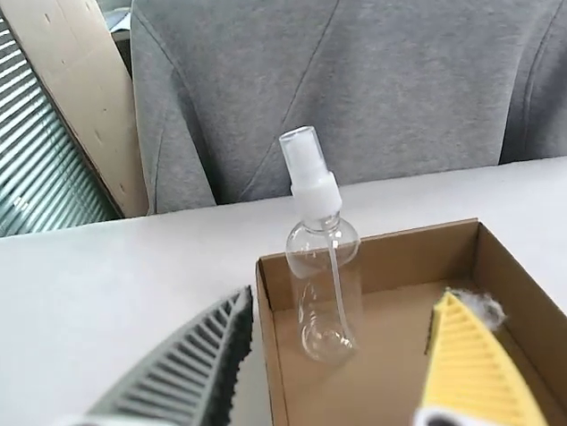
[INFO] 3D distance between the spot at column 556, row 242 and the spot at column 284, row 402: 27.7 centimetres
[INFO] the spot at column 554, row 77 distance from the spot at column 559, row 382: 31.8 centimetres
[INFO] the spot at column 190, row 176 or the spot at column 559, row 382 nearer camera: the spot at column 559, row 382
[INFO] the spot at column 88, row 343 / the spot at column 431, row 174 distance: 39.8 centimetres
